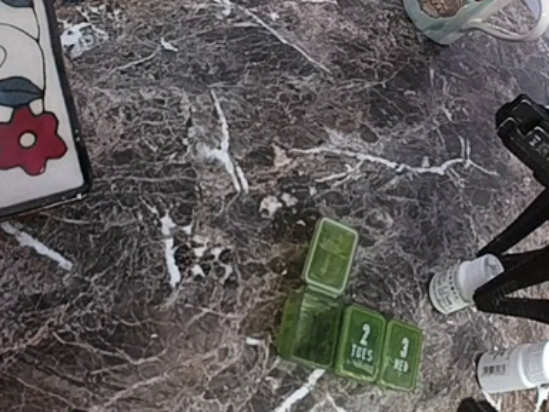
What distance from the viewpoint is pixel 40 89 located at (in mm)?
231

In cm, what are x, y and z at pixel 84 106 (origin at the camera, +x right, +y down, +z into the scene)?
(-10.7, -5.5, 25.8)

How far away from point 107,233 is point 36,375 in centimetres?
8.1

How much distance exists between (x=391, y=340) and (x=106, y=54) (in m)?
0.24

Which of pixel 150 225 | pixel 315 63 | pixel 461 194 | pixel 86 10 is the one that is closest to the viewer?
pixel 150 225

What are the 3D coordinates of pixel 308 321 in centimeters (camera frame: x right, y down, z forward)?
(1.8, 6.1, 25.3)

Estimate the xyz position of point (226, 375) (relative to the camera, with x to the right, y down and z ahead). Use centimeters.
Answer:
(-2.5, 8.8, 24.3)

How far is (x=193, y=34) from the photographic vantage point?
314mm

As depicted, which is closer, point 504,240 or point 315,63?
point 504,240

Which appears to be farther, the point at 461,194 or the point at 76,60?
the point at 461,194

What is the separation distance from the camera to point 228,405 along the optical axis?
23.8 centimetres

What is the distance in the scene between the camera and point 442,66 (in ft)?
1.49

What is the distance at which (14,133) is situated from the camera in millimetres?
222

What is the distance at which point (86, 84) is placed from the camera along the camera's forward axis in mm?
263

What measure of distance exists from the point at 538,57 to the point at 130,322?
0.64m

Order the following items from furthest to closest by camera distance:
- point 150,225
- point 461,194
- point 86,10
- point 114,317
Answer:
point 461,194 > point 86,10 > point 150,225 > point 114,317

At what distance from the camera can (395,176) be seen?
1.175ft

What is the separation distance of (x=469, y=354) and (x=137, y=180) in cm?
26.1

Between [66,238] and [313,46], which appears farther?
[313,46]

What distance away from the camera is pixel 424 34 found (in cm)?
45.9

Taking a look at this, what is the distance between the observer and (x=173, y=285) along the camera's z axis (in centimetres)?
24.7

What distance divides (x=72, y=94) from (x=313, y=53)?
0.19 metres

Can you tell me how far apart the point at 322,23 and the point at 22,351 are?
0.33m
